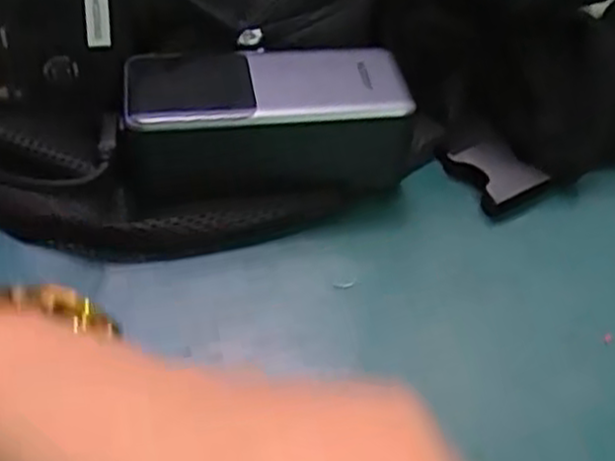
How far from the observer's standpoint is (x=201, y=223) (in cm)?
34.6

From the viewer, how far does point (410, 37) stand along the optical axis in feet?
1.247

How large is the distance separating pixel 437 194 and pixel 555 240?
0.060 m

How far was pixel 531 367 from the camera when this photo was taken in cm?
32.7

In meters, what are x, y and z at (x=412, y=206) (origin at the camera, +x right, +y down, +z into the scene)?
(0.051, -0.012, 0.373)

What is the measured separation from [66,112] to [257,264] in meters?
0.121

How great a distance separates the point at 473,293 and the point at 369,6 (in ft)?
0.500

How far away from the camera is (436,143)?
1.298ft

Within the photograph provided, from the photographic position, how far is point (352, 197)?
37.2cm

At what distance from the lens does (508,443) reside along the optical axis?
302 mm

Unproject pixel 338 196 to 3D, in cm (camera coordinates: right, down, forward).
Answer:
(1.5, -1.6, 36.9)

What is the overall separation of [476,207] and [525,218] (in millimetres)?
24

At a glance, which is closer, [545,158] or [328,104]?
[328,104]

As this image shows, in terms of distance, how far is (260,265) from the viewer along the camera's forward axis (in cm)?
34.9

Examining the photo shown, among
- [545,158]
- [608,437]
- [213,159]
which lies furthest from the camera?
[545,158]

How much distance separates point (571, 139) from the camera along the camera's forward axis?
1.228ft

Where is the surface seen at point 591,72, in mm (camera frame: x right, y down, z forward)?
(138, -77, 362)

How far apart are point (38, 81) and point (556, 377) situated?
0.884 ft

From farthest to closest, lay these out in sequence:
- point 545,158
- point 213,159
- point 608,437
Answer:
point 545,158
point 213,159
point 608,437

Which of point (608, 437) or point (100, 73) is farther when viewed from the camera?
point (100, 73)

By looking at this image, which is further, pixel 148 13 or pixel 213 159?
pixel 148 13

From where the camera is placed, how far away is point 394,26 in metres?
0.380
